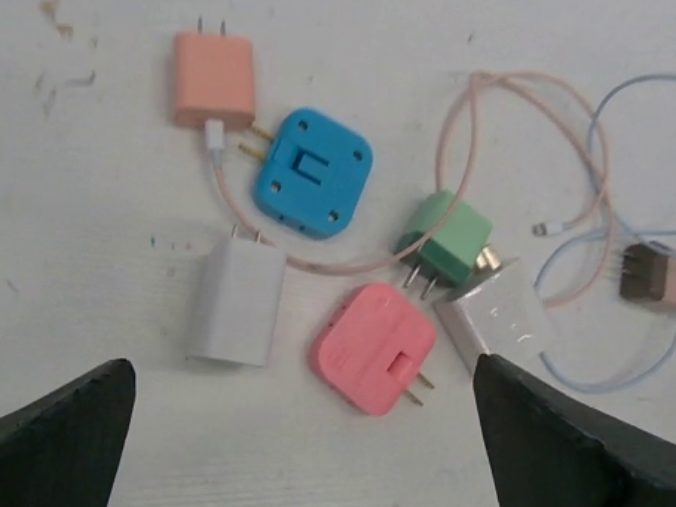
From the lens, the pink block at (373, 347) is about 32 centimeters away.
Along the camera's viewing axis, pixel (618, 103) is 44 centimeters out.
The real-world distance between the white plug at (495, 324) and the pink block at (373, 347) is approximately 7 centimeters.
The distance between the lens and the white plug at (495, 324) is 33 centimeters.
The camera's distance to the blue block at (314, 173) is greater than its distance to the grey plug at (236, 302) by 6 centimeters.
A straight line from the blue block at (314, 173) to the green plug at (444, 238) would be 8 centimeters long.
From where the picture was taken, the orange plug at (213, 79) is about 30 centimeters away.
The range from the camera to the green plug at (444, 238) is 33 centimeters.
